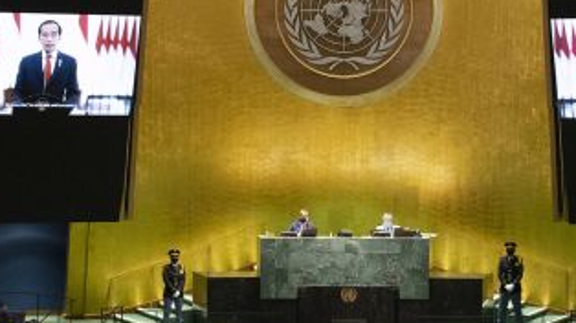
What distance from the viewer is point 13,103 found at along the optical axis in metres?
18.8

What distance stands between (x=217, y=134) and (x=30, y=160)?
151 inches

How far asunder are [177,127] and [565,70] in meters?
6.73

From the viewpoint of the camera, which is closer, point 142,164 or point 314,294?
point 314,294

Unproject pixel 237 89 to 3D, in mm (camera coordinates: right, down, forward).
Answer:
(-874, -1258, 21506)

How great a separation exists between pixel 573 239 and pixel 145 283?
726 cm

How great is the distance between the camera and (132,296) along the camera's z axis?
21.0 m

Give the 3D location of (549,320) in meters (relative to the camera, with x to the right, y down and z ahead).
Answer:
(4.29, 2.60, 20.32)

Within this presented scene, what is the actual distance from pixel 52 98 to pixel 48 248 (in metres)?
3.47

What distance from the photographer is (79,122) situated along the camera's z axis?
747 inches

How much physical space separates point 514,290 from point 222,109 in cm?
601

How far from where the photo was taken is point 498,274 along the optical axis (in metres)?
20.5

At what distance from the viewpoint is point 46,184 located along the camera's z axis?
18.8m

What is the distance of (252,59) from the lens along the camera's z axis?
21.5 m

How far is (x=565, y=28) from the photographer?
18670 millimetres

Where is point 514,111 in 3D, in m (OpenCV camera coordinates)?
(3.93, -0.87, 21.32)

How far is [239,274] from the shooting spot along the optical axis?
19809mm

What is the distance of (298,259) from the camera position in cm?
1917

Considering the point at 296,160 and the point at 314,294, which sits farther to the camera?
the point at 296,160

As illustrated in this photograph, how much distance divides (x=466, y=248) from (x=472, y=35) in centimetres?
369

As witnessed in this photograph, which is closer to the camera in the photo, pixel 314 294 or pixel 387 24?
pixel 314 294
